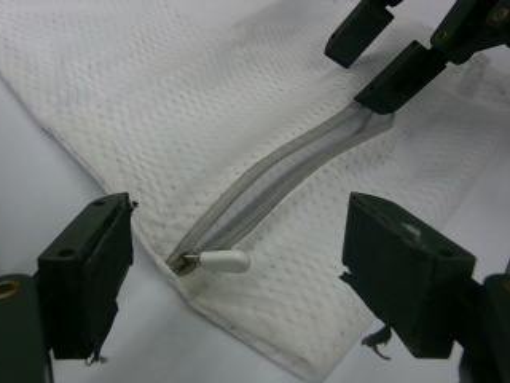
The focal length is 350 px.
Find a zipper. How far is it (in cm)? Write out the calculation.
Location: (278, 173)
Edge pixels: (259, 161), (285, 195)
Size in the image = √((285 − 259)² + (195 − 161)²) = 43 px
Physical size ≈ 2.2 cm
Depth = focal length × physical size / size in the image = 350 × 2.2 / 43 = 17.9 cm
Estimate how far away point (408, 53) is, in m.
0.190
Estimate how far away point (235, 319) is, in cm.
14.1
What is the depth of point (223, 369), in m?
0.131
